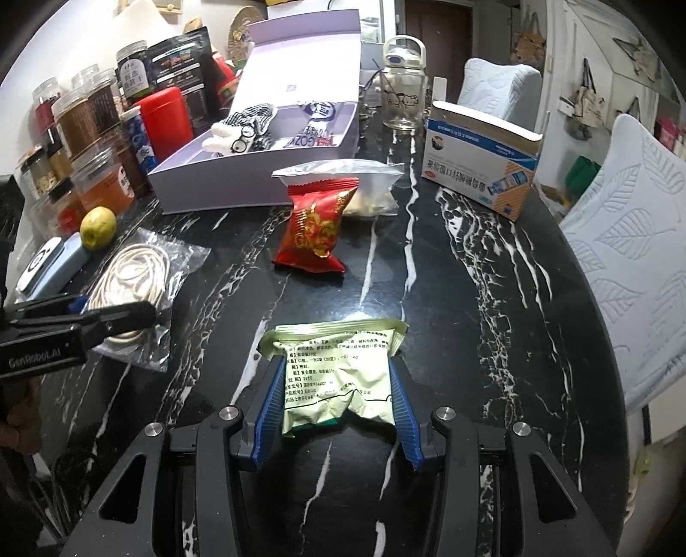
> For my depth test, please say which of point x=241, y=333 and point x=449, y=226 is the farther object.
point x=449, y=226
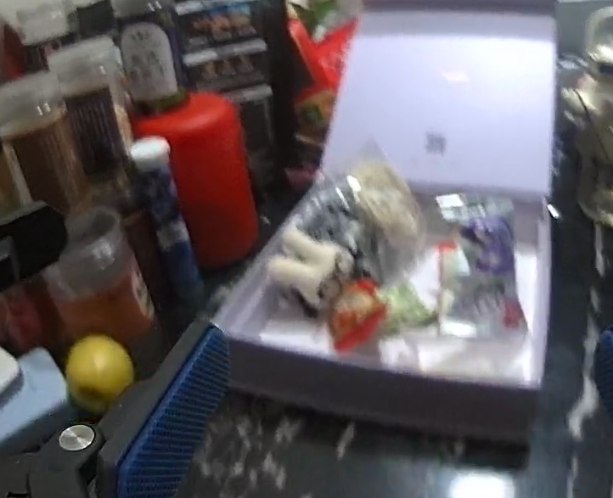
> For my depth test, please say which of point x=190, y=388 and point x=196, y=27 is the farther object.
point x=196, y=27
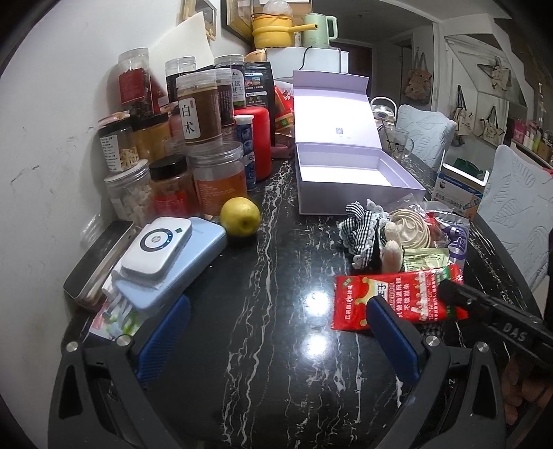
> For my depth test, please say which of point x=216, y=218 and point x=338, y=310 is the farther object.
point x=216, y=218
